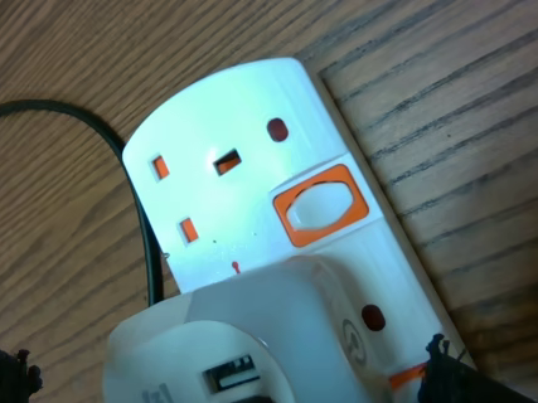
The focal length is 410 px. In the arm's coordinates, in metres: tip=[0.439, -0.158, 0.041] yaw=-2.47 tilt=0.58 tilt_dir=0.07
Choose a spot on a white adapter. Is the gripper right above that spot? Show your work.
White adapter: at (299, 272)
Going straight down, the gripper lands at: (225, 375)
Error right in the image ≈ 0.015 m
Error up in the image ≈ 0.025 m
Image right, in the arm's axes = (cos(yaw), sin(yaw)) = (cos(-2.47), sin(-2.47)) = (-0.783, -0.622)
Image up, in the arm's axes = (-sin(yaw), cos(yaw)) = (0.622, -0.783)
Move = error right × image right + error up × image up = 0.015 × (-0.783, -0.622) + 0.025 × (0.622, -0.783) = (0.004, -0.029) m
Target = tip + move = (0.439, -0.158) + (0.004, -0.029) = (0.443, -0.187) m
Length of the move = √(0.004² + (-0.029)²) = 0.029 m
Lined up (within 0.02 m)? 0.029 ≥ 0.02, so no
